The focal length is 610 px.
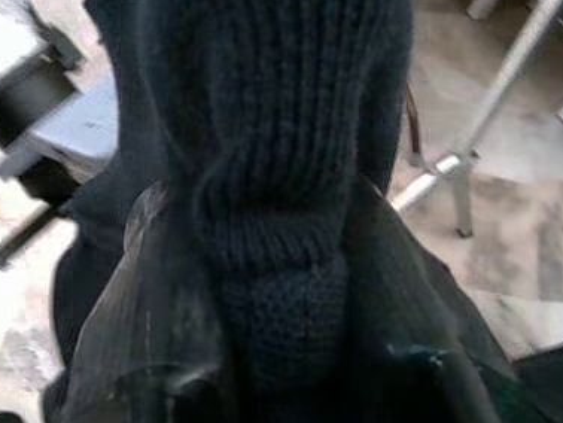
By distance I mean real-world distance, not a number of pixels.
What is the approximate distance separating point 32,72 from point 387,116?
23.8 centimetres

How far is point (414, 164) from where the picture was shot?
1.279 meters

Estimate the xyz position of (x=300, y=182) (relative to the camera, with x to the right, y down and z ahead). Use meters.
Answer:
(0.002, -0.003, 0.061)

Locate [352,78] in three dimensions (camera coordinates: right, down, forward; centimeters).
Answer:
(0.7, -1.3, 6.0)

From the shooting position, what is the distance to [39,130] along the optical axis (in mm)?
255

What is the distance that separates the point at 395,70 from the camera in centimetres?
6.9

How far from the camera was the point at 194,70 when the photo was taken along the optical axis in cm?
6.3

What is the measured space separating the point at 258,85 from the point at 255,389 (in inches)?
1.23

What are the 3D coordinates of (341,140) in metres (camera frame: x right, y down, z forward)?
(0.006, -0.007, 0.062)

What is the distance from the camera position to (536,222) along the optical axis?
127.8cm

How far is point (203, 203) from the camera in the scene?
0.209 feet

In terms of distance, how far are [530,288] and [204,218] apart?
1.220 metres

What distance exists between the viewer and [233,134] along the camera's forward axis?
60 mm

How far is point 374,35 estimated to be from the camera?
0.061m

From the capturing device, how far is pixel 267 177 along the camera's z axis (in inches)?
2.36

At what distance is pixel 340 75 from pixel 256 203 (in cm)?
1.5
